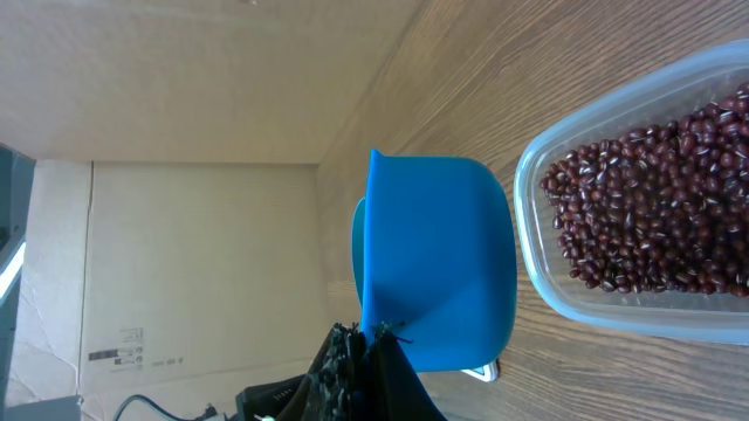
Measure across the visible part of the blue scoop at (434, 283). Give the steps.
Actual span: about 6.2 cm
Endpoints: (434, 158), (434, 370)
Apparent span = 370 - 158 = 212 px
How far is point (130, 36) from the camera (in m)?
0.521
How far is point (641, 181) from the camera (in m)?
0.207
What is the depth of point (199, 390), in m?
1.058
